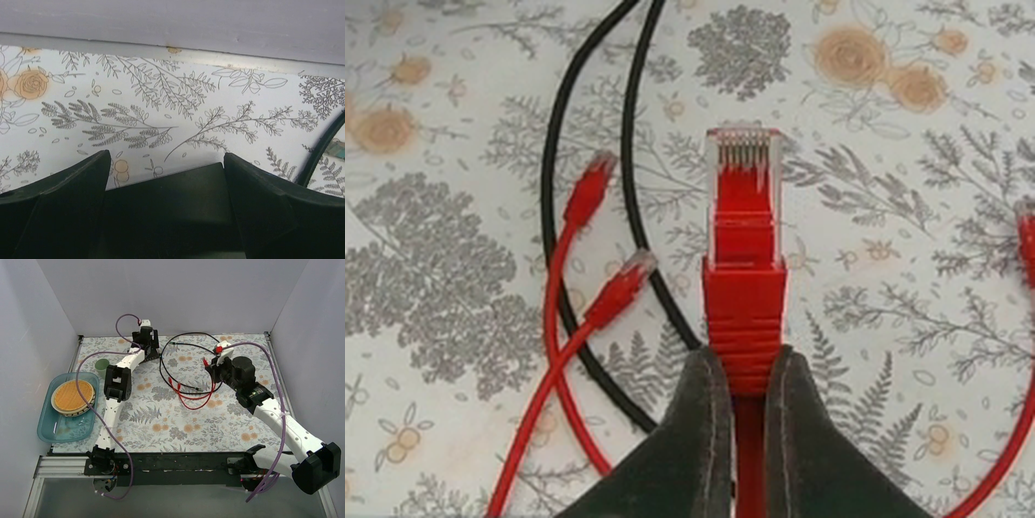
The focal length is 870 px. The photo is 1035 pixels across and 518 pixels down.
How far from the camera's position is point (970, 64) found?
466 mm

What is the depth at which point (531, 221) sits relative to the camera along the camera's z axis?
0.44 meters

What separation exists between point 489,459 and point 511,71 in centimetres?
20.9

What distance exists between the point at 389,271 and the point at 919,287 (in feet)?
0.84

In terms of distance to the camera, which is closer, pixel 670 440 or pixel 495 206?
pixel 670 440

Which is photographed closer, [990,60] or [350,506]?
[350,506]

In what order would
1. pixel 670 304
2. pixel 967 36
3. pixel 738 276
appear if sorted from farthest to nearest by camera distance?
pixel 967 36
pixel 670 304
pixel 738 276

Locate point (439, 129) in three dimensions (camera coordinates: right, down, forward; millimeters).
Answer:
(-130, -68, 464)

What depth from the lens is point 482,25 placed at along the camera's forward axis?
0.49 m

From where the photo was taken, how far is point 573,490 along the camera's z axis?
1.261ft

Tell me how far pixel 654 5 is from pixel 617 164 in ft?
0.33

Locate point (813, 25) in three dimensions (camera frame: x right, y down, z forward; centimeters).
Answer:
(6.9, -13.1, 48.2)

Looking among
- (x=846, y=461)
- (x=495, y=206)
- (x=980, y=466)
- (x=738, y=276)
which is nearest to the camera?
(x=846, y=461)

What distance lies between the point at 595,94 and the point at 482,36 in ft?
0.24

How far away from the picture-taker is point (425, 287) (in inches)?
16.83

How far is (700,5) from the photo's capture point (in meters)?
0.49

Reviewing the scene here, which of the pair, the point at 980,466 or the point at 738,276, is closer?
the point at 738,276

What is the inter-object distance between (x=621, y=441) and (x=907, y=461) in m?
0.13

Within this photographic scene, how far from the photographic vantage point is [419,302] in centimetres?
42.4

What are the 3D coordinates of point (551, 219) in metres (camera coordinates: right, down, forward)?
(-0.068, -0.020, 0.436)

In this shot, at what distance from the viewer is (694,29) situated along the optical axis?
1.586ft

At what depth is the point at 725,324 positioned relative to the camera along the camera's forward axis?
0.14m
